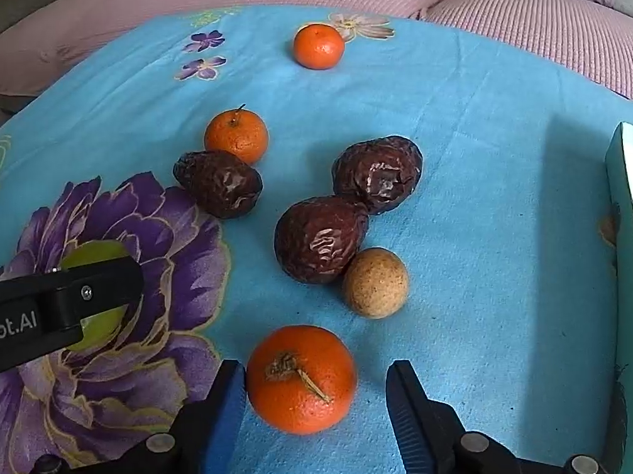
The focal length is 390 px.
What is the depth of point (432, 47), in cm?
26.3
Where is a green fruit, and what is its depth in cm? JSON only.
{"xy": [102, 326], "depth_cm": 13.8}
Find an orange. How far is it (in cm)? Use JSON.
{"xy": [302, 373], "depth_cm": 10.4}
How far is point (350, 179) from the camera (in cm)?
15.5
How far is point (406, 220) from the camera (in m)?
0.168
